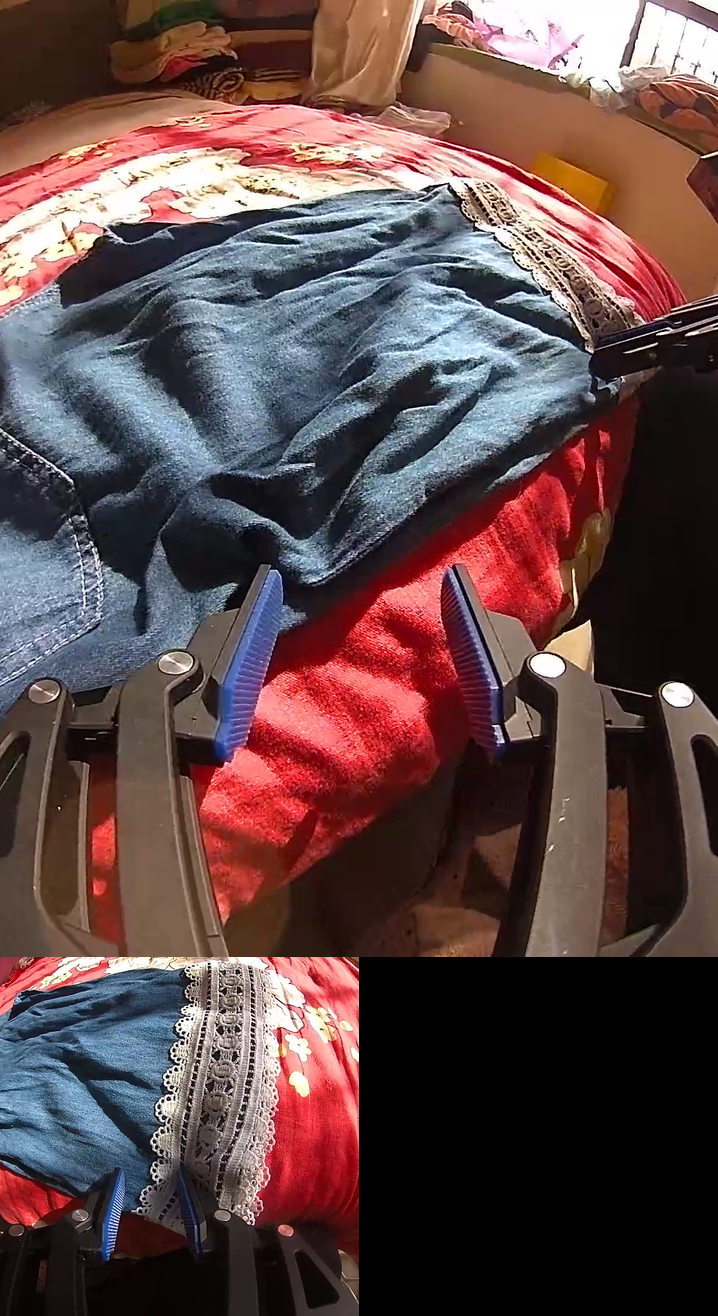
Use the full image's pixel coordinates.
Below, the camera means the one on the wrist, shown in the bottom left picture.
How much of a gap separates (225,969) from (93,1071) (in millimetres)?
130

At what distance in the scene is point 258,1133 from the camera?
11.2cm

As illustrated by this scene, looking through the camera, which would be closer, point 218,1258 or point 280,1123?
point 218,1258

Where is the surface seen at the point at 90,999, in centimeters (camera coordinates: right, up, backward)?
(-7.6, 12.3, -15.0)

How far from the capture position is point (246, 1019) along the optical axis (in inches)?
4.78

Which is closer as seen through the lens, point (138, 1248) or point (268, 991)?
point (268, 991)

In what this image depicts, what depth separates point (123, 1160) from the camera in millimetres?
124

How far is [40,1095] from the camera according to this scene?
136 mm

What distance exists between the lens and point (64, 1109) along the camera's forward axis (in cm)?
13.3

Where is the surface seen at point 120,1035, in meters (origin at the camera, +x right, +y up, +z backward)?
(-0.041, 0.072, -0.136)

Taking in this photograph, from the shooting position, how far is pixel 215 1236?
0.073 meters

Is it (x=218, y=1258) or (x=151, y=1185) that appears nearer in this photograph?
(x=218, y=1258)

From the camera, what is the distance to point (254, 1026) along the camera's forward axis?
12.1 centimetres

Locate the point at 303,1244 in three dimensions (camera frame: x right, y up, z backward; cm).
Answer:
(4.8, -4.0, -6.3)

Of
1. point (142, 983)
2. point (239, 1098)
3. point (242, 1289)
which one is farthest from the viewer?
point (142, 983)

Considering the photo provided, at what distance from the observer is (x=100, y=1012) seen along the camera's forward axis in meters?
0.150

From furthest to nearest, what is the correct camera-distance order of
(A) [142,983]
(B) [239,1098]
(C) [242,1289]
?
(A) [142,983] → (B) [239,1098] → (C) [242,1289]

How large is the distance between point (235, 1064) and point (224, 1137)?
0.137 feet

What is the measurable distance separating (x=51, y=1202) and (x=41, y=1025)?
0.168 meters

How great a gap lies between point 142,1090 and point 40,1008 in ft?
0.528

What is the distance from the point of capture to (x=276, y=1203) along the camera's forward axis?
0.382 feet

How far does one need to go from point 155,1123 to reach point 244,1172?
0.188 ft

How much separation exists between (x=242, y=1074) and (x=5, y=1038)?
244 millimetres
